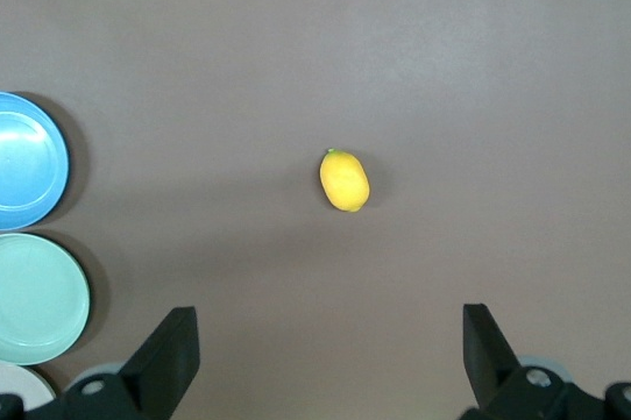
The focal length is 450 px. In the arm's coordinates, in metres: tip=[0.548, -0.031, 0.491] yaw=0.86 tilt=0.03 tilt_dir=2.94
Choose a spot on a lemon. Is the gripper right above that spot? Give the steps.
Lemon: pixel (344, 179)
Where the gripper would land: (355, 161)
Error right in the picture ~ -0.015 m
Error up in the picture ~ -0.021 m
Picture right, in the arm's axes = (cos(yaw), sin(yaw)) = (cos(0.86), sin(0.86)) = (0.652, 0.758)
Picture up, in the arm's axes = (-sin(yaw), cos(yaw)) = (-0.758, 0.652)
Move = error right * picture right + error up * picture up = -0.015 * (0.652, 0.758) + (-0.021) * (-0.758, 0.652) = (0.006, -0.025) m
New position = tip + move = (0.548, -0.031) + (0.006, -0.025) = (0.554, -0.056) m
Length of the move = sqrt(0.006**2 + (-0.025)**2) = 0.026 m
Lined up (within 0.02 m)? 0.026 >= 0.02, so no
